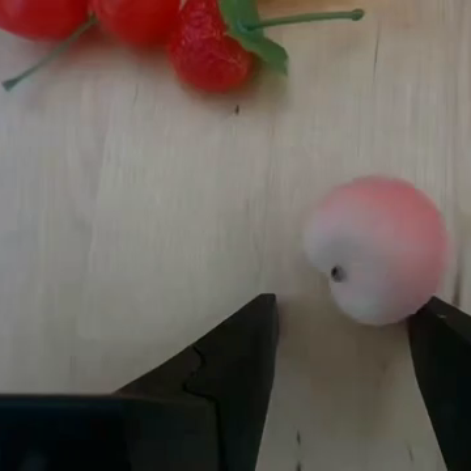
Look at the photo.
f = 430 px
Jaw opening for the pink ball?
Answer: Approx. 3 cm
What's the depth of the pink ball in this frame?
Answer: Approx. 9 cm
